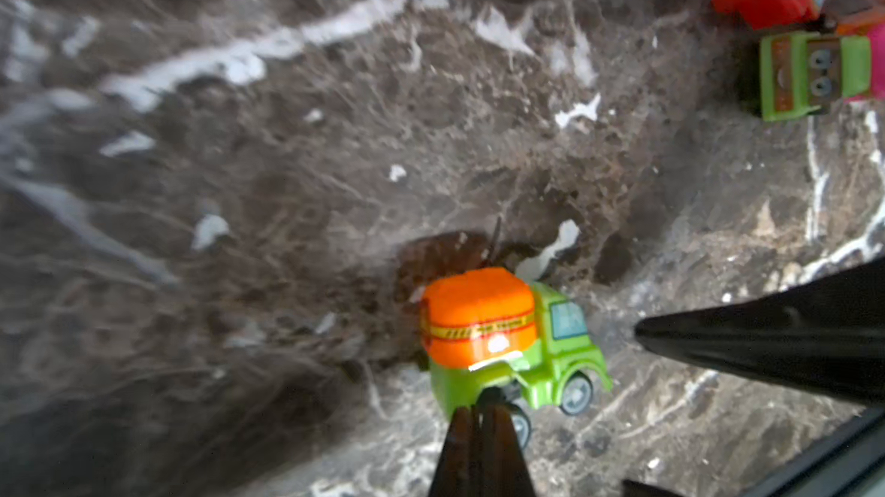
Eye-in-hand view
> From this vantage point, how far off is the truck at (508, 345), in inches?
4.0
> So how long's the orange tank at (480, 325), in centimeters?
3.0
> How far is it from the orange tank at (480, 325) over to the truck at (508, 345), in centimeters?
0.9
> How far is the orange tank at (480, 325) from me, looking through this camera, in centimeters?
9.9
